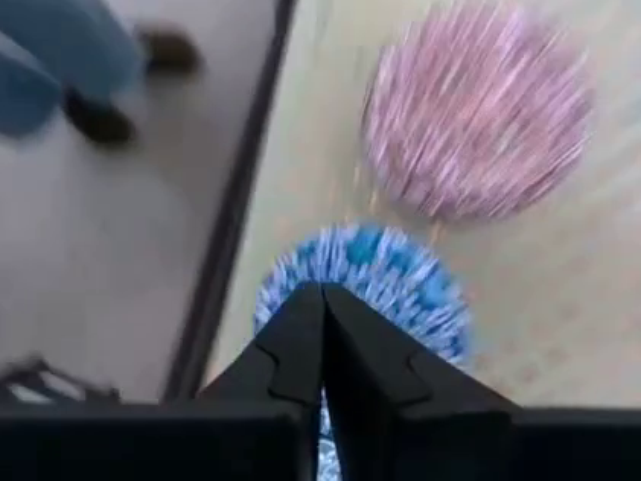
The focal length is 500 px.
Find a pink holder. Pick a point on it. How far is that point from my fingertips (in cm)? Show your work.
Where the fingertips would meet: at (326, 303), depth ~ 10.9 cm
Pink holder: at (480, 104), depth ~ 13.8 cm
Forward = object depth - fingertip depth = 13.8 - 10.9 = 2.9 cm
Right of the fingertips ~ 4.6 cm
Down from the fingertips ~ -5.1 cm
Distance = sqrt(forward**2 + right**2 + down**2) = sqrt(2.9**2 + 4.6**2 + (-5.1)**2) = 7.5 cm
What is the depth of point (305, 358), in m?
0.07
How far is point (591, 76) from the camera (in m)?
0.17
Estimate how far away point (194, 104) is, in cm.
120.0
